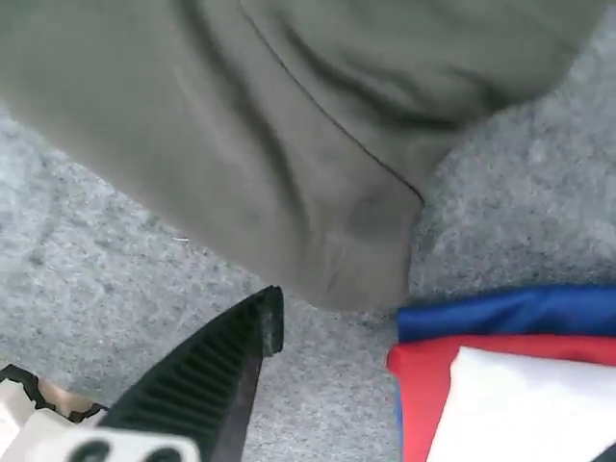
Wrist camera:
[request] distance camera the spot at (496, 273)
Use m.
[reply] Around 0.201 m
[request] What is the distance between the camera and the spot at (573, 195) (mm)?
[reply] Around 181 mm
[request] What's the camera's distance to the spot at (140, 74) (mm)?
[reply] Around 167 mm
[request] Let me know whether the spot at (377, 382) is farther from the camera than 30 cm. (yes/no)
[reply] No
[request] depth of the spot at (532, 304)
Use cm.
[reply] Around 19.2 cm
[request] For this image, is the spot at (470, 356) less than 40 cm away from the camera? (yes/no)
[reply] Yes
